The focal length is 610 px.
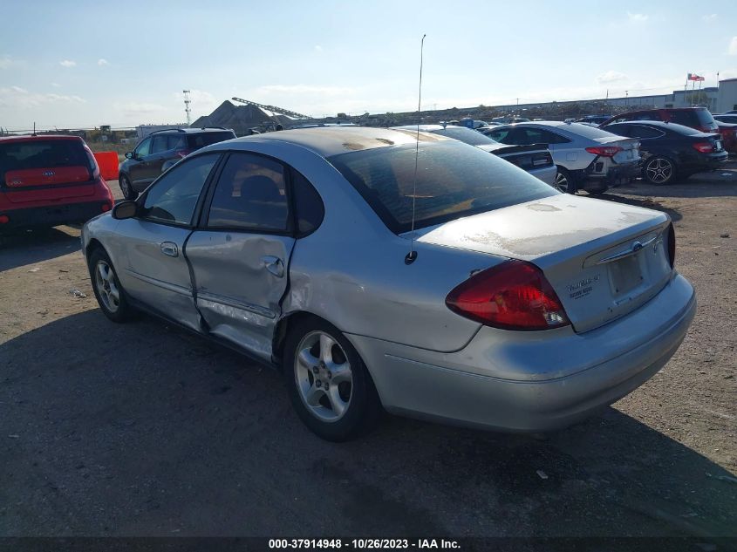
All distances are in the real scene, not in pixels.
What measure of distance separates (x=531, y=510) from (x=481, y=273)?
1.11 m

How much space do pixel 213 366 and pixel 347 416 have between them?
1691 millimetres

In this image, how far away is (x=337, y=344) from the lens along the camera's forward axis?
317 centimetres

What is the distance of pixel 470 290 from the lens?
2.59m

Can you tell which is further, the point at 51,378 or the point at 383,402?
the point at 51,378

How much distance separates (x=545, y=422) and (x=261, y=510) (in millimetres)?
1360

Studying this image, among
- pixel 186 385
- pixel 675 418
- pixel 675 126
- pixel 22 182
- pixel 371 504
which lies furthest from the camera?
pixel 675 126

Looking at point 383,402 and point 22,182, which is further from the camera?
point 22,182

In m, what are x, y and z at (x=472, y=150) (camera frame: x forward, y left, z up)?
(4.16, -0.71, 0.85)

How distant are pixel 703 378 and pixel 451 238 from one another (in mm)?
2237

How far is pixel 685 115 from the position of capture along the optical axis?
16.0 m

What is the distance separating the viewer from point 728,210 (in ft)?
33.2

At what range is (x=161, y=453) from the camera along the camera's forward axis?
133 inches

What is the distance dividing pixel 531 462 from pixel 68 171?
8.94 m

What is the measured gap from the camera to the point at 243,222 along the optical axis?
3.77 m

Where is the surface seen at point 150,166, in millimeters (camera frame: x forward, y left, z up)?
(14422, 5139, 2570)

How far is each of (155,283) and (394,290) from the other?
2.53 m

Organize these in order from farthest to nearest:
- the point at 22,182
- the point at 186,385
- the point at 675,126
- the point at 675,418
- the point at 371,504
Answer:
the point at 675,126, the point at 22,182, the point at 186,385, the point at 675,418, the point at 371,504

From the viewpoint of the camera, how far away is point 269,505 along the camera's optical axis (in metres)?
2.88

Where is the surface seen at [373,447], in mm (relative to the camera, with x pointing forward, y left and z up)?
(3359, -29, -943)

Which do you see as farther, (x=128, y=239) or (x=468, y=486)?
(x=128, y=239)

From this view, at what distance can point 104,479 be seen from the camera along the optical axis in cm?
316

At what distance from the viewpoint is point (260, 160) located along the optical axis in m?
3.82
